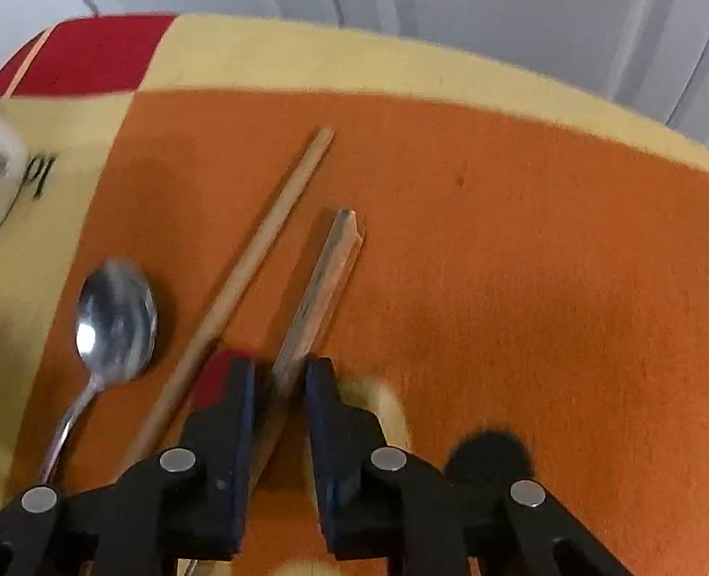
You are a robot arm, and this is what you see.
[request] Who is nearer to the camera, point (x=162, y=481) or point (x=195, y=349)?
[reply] point (x=162, y=481)
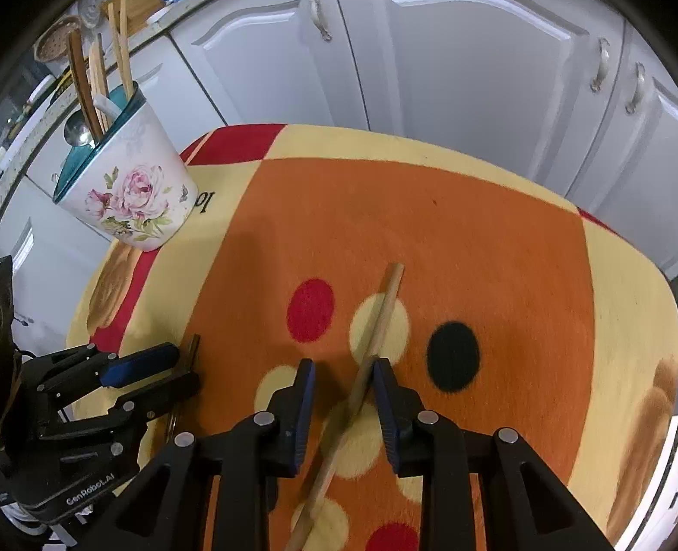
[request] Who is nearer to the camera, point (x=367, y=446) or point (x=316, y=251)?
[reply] point (x=367, y=446)
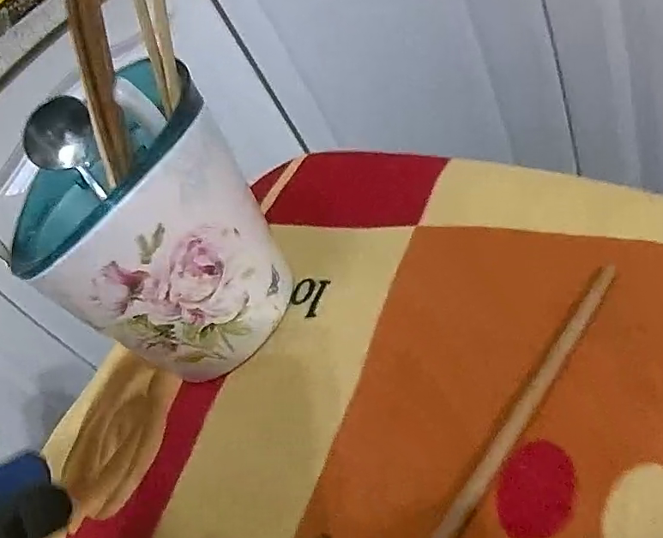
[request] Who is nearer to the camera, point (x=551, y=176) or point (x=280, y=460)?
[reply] point (x=280, y=460)
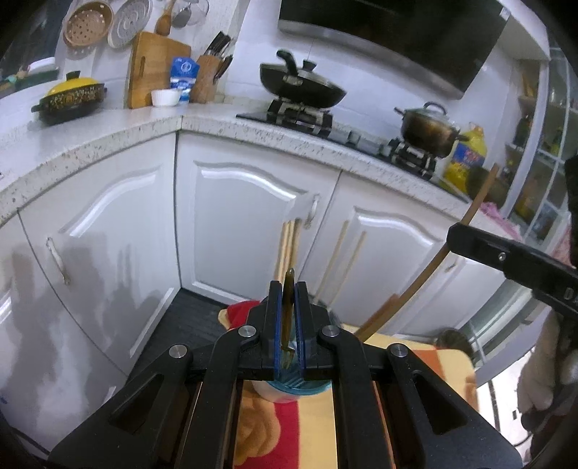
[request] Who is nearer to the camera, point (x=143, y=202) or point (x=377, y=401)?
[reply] point (x=377, y=401)
